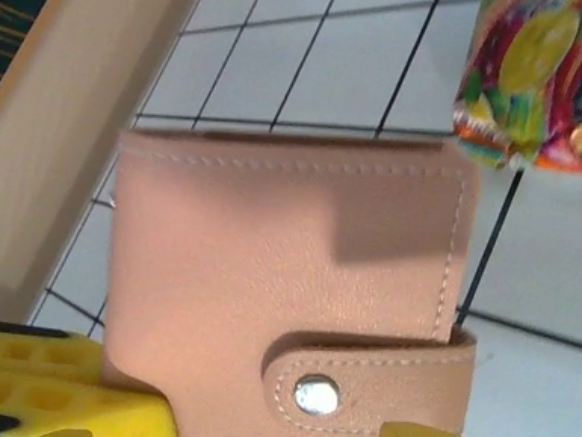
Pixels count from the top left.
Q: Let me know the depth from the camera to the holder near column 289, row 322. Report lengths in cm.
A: 12.8 cm.
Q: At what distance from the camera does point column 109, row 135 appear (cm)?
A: 66.6 cm.
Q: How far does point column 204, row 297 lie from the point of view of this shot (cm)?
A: 12.6 cm.
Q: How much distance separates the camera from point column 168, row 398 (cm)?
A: 13.5 cm.
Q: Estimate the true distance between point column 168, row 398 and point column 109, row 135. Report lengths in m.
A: 0.577 m.
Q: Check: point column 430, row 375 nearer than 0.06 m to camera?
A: No.
